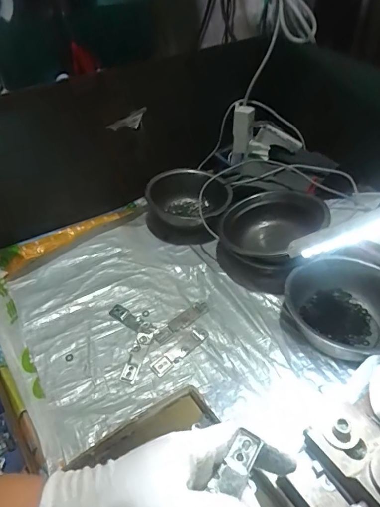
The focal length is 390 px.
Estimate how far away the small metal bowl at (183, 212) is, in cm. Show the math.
Endpoints: (144, 195), (232, 195)
Actual size ≈ 15.5 cm
Apparent size = 232 - 144 = 88 px
Distance = focal length · actual size / apparent size = 390 · 15.5 / 88 = 68.7 cm
